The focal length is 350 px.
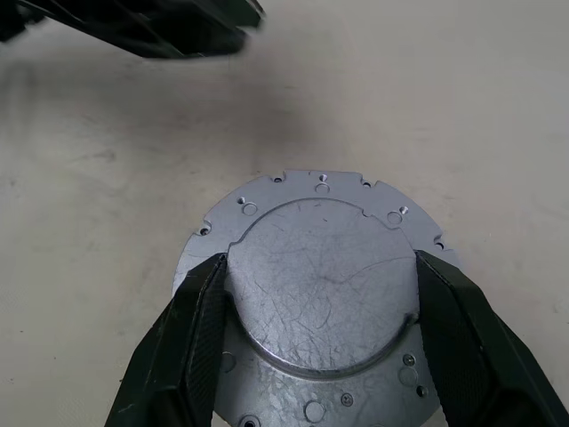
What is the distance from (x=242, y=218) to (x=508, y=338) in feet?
0.241

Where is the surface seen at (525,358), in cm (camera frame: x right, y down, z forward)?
(4.6, 2.7, 6.6)

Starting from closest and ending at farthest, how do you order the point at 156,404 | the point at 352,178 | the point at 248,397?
the point at 156,404
the point at 248,397
the point at 352,178

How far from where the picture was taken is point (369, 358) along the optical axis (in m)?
0.087

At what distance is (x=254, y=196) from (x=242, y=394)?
5.8cm

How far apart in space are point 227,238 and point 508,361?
7.4 cm

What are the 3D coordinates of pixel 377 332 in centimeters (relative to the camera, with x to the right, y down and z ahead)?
(2.5, 3.0, 9.0)

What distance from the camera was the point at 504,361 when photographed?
0.211ft

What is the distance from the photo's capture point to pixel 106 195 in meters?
0.181

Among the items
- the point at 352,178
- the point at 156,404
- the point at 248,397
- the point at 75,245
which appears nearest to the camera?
the point at 156,404

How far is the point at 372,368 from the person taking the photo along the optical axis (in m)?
0.086

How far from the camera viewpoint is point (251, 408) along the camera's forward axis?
81 mm

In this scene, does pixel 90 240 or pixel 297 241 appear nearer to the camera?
pixel 297 241

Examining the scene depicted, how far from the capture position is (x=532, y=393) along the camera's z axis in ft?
0.197

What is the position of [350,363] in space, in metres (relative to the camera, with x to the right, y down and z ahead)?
(0.017, 0.037, 0.086)

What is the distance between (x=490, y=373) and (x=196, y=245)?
3.13 inches

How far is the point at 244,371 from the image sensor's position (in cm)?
8.7

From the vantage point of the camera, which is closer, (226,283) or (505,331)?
(505,331)

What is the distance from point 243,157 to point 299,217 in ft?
0.296

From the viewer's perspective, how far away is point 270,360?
0.284ft

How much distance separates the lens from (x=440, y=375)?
80 millimetres

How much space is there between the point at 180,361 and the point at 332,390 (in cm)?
3.9

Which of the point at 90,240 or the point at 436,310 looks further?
the point at 90,240
